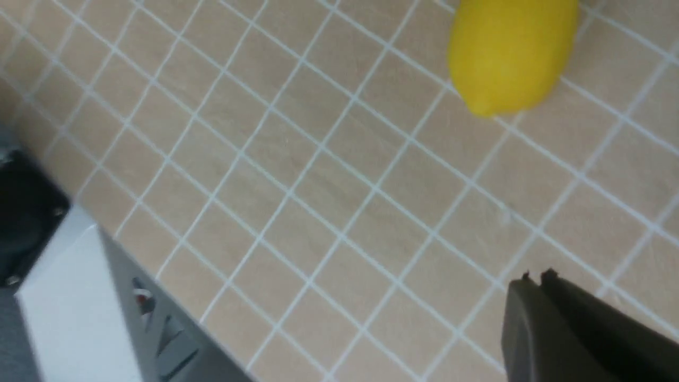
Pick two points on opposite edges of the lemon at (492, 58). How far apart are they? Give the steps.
Actual span: about 6.4 cm
Opposite edges: (447, 58), (568, 58)
Apparent span = 568 - 447 = 121 px
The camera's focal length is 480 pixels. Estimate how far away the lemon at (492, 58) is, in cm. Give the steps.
Distance from the camera = focal length * actual span / apparent span = 480 * 6.4 / 121 = 25.4 cm
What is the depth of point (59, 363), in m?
0.445
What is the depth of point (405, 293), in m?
0.320
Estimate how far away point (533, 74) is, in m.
0.256
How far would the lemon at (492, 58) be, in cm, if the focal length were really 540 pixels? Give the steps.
Distance from the camera = focal length * actual span / apparent span = 540 * 6.4 / 121 = 28.6 cm
